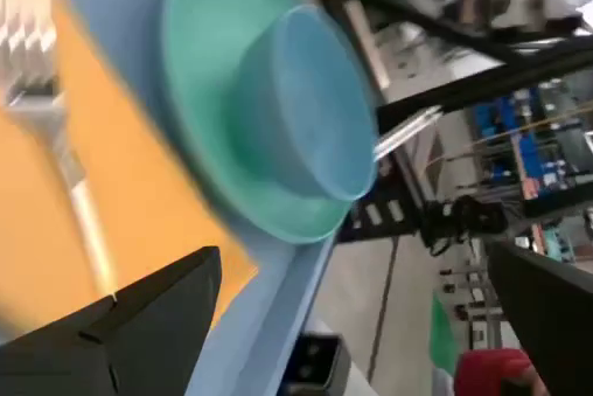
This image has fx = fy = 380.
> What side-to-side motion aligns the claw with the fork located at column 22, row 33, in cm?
About 15.0 centimeters left, I think.
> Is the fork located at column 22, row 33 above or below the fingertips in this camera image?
The fork located at column 22, row 33 appears above the fingertips in the camera image.
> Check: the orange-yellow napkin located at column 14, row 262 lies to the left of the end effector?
Yes.
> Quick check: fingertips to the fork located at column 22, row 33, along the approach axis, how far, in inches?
It's 3.7 inches.
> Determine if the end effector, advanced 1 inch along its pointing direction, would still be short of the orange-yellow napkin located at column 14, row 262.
Yes.
